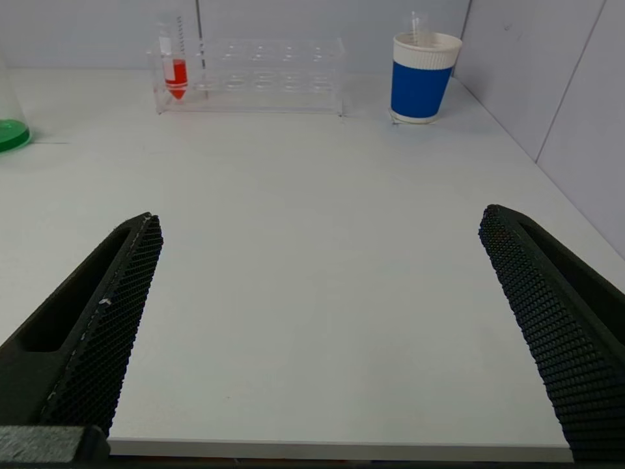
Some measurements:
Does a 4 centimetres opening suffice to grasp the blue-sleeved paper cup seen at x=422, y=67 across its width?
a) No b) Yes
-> a
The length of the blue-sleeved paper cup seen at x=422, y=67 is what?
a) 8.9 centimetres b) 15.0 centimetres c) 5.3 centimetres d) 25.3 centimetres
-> a
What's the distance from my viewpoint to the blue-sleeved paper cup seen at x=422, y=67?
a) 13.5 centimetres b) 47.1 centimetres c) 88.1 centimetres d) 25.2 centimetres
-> b
